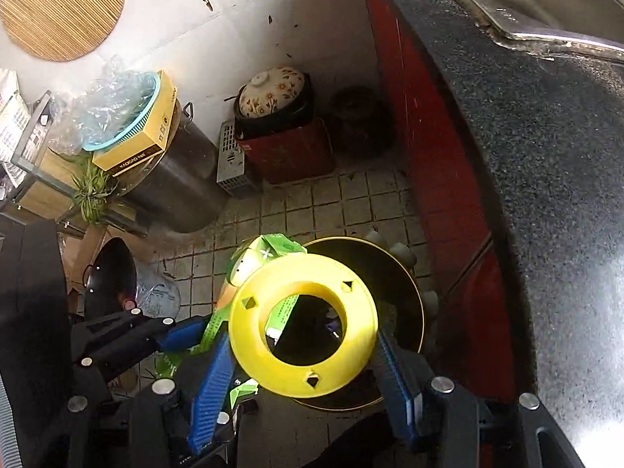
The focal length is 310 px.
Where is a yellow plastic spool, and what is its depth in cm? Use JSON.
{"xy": [297, 273], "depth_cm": 11.9}
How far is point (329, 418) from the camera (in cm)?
81.2
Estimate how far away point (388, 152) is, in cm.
101.5
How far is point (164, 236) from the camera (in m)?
1.229
